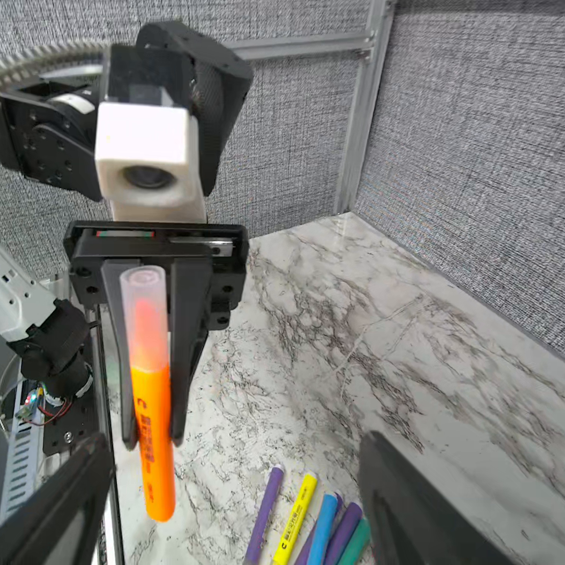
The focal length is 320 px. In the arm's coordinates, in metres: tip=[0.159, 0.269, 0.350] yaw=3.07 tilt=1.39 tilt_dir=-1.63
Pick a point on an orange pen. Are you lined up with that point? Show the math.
Orange pen: pixel (155, 416)
Where the gripper would land if lowered vertically: below the picture
Offset right in the picture ≈ -0.036 m
Offset up in the picture ≈ 0.024 m
Picture right, in the arm's axes = (cos(yaw), sin(yaw)) = (cos(3.07), sin(3.07)) = (-0.997, 0.072)
Picture up, in the arm's axes = (-sin(yaw), cos(yaw)) = (-0.072, -0.997)
Move = offset right · picture right + offset up · picture up = -0.036 · (-0.997, 0.072) + 0.024 · (-0.072, -0.997) = (0.034, -0.027) m
New position = tip + move = (0.159, 0.269) + (0.034, -0.027) = (0.193, 0.242) m
Length of the move = √(0.034² + (-0.027)²) = 0.043 m
Lined up (within 0.02 m)? 0.043 ≥ 0.02, so no
